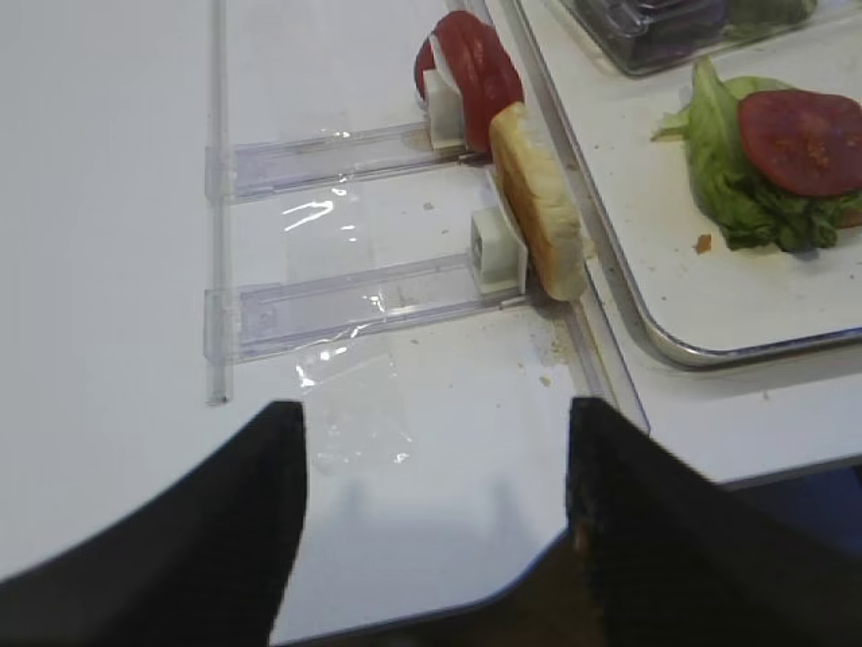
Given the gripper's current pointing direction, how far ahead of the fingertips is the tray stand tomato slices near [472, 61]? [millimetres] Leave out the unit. 253
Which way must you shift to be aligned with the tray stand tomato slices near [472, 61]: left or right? right
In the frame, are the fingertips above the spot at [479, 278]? no
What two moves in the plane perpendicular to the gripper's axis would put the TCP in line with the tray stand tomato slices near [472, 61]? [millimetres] right by 22; up by 57
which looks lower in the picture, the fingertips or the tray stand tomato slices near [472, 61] the fingertips
